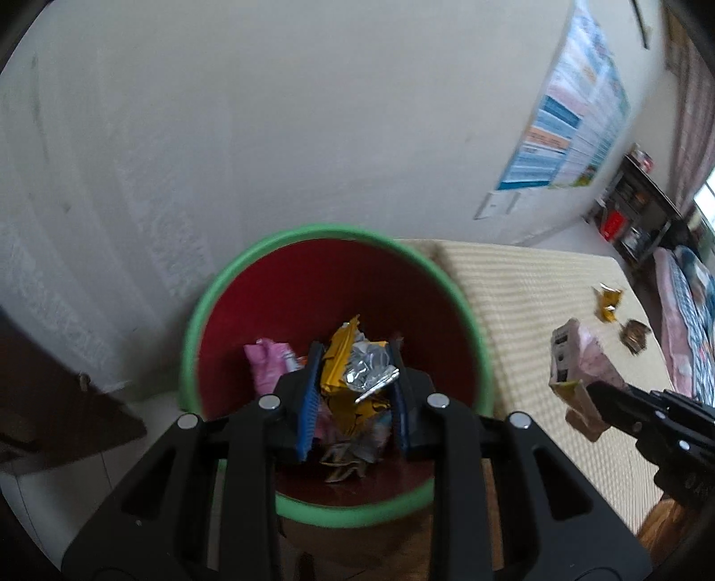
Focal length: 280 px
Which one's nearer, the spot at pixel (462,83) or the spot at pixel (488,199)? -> the spot at pixel (462,83)
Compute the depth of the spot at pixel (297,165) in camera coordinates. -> Depth: 31.3 cm.
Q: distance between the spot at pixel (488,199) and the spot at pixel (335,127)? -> Estimated: 48.0 cm.
